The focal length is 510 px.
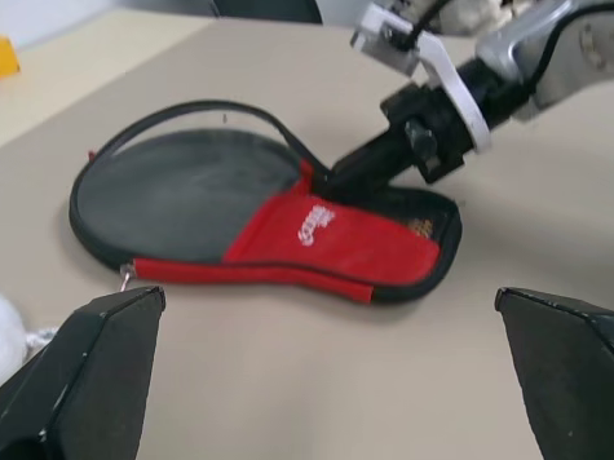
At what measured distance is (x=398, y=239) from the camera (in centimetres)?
33.6

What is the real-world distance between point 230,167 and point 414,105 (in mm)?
160

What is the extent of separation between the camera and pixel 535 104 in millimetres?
329

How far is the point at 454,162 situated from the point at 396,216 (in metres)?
0.053

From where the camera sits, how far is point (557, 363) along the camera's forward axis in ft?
0.270

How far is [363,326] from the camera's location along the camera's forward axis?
287mm

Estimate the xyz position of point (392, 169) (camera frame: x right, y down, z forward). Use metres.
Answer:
(0.058, -0.041, 0.356)

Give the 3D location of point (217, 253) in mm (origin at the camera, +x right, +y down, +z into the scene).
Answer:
(-58, 16, 336)

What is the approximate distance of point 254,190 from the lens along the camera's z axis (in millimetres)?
394

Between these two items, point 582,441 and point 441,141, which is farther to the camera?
point 441,141

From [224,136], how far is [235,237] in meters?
0.143

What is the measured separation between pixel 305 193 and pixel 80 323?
320 millimetres

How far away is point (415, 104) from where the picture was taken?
329 mm

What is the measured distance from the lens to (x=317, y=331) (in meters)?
0.285

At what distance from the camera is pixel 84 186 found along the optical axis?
1.318 feet

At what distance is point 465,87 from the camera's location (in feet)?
1.051

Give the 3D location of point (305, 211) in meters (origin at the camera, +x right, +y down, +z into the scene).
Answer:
(-0.001, -0.013, 0.365)

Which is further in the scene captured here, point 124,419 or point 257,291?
point 257,291

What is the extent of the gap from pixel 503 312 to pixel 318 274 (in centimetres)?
21.1

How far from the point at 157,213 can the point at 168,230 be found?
2.4 centimetres
